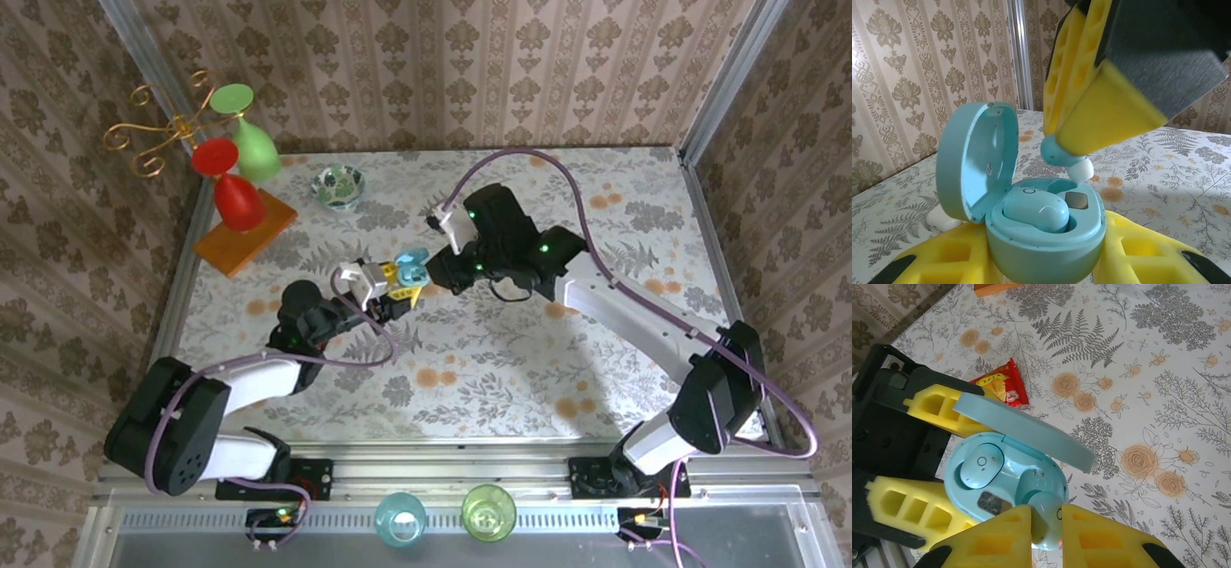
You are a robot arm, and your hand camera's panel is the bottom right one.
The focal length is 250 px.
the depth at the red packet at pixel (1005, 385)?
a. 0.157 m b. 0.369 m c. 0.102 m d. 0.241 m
b

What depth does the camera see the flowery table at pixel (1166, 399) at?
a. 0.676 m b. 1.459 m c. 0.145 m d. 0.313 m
d

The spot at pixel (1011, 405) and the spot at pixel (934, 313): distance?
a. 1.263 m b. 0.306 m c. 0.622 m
b

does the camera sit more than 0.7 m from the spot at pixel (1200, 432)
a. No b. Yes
a

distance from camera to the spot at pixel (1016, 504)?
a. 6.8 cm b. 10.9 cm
b

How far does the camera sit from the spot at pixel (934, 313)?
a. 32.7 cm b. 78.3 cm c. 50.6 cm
c

